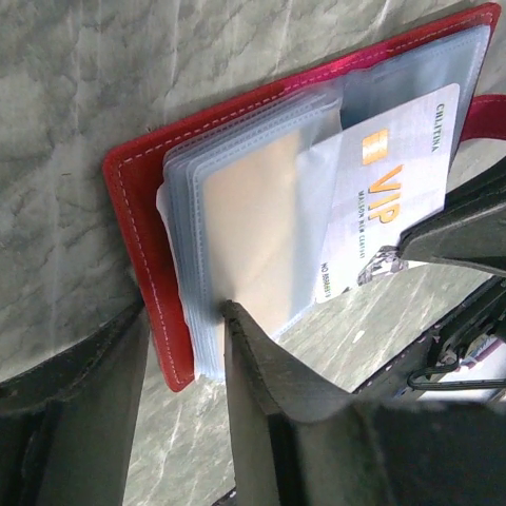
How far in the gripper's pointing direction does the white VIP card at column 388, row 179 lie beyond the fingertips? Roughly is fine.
About 4 cm
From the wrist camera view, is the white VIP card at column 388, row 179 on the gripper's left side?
No
